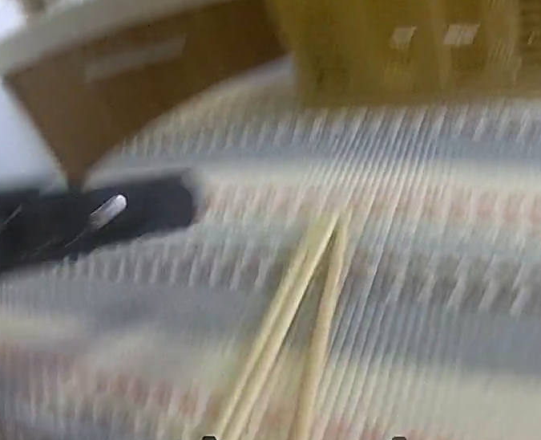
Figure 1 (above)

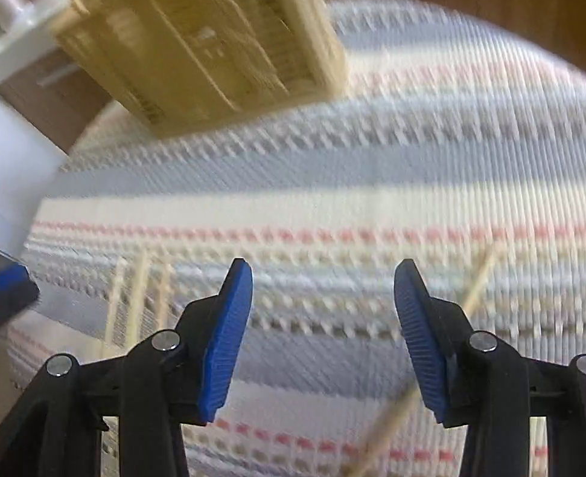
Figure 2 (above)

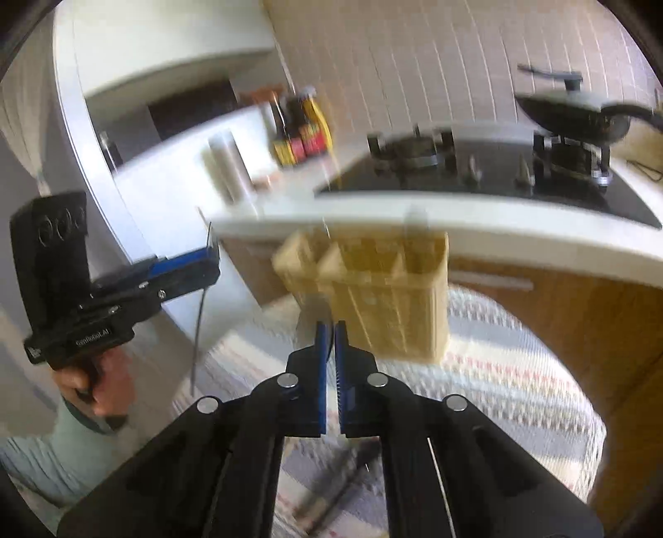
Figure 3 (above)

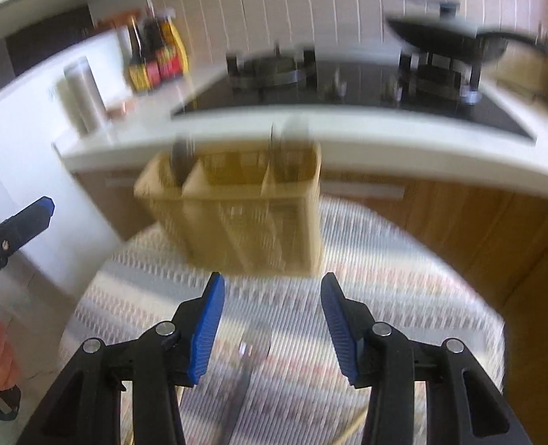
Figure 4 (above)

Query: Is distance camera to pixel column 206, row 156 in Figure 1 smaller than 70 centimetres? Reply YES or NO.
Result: YES.
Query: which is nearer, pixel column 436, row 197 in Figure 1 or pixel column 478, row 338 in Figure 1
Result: Pixel column 478, row 338 in Figure 1 is in front.
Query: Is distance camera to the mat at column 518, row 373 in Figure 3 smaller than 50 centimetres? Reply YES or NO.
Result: YES.
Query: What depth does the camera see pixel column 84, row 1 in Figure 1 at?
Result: I'd say 49 centimetres.
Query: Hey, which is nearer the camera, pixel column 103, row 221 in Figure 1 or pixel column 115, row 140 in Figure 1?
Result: That would be pixel column 103, row 221 in Figure 1.
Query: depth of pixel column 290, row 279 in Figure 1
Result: 22 centimetres, roughly.
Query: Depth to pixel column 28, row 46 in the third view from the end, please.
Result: About 38 centimetres.
